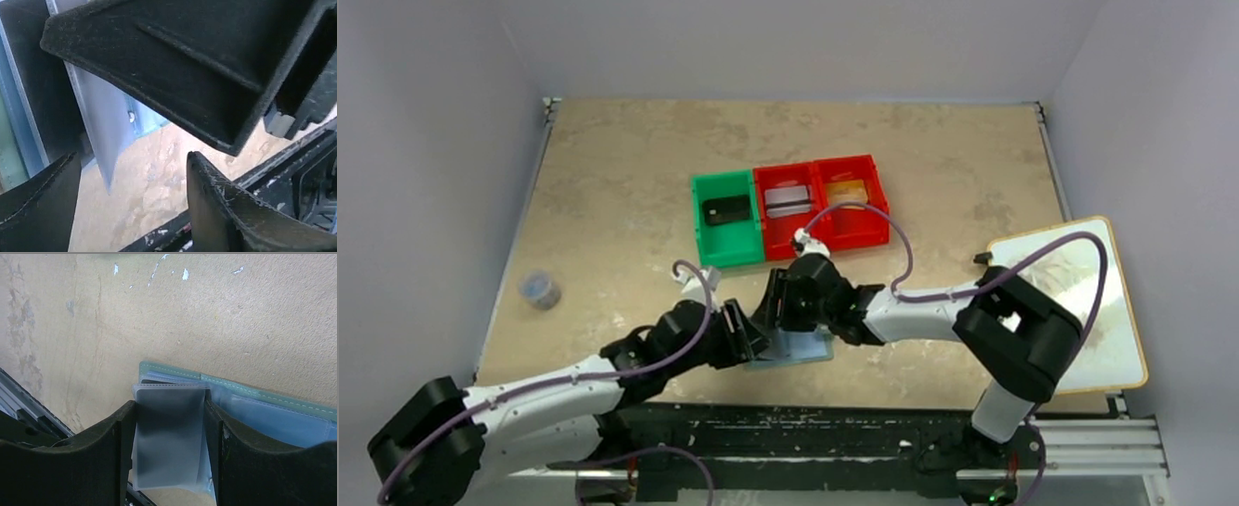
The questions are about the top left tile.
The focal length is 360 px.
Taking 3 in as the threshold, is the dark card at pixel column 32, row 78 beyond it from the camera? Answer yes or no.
yes
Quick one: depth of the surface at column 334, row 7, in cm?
9.6 cm
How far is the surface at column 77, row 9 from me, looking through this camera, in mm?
118 mm
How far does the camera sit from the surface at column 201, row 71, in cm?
11.8 cm
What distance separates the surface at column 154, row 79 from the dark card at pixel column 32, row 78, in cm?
6.7 cm
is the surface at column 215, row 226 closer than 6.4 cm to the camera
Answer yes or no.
no
